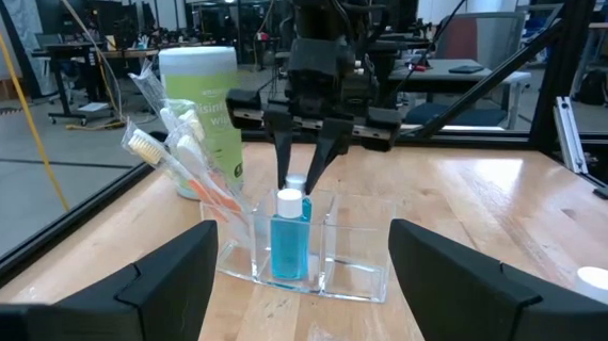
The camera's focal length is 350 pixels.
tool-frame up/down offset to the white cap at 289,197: down 2.9 in
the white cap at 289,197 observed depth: 12.3 in
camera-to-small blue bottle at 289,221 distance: 12.2 in
